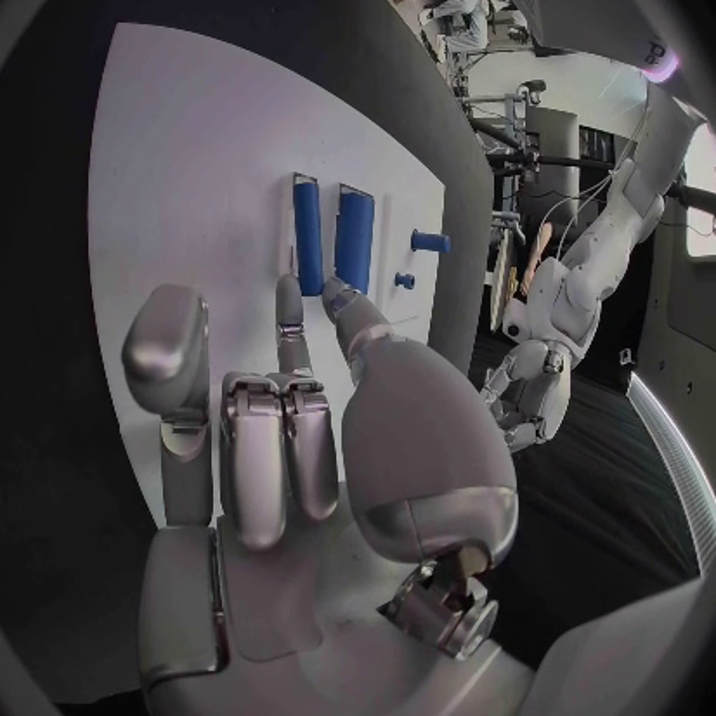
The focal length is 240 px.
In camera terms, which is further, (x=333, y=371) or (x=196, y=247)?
(x=333, y=371)

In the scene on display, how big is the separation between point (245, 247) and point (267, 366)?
68 millimetres

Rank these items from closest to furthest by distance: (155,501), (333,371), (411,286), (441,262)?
(155,501) < (333,371) < (411,286) < (441,262)

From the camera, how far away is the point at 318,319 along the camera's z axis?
182 mm

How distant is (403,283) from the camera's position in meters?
0.238

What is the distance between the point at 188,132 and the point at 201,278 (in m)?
0.066

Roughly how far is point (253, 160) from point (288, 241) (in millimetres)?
49

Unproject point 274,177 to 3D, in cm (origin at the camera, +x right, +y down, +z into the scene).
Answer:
(-5.1, -9.2, 12.3)

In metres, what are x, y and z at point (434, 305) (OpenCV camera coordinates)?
(0.129, -0.069, 0.378)

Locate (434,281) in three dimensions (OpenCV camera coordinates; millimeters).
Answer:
(118, -93, 340)

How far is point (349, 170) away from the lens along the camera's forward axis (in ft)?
0.547

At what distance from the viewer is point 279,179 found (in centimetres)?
12.6

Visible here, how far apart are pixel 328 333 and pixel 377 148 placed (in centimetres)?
14.8

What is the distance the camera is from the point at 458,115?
315 millimetres

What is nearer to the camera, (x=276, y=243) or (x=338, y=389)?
(x=276, y=243)

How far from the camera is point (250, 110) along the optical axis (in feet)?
0.321

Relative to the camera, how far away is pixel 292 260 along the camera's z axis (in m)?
0.143

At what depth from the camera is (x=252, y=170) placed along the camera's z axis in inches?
4.39

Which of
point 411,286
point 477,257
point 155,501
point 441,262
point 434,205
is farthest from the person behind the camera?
point 477,257

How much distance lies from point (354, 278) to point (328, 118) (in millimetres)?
104

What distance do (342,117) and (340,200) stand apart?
0.068 meters

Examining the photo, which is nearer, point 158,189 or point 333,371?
point 158,189

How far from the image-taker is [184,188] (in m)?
0.086
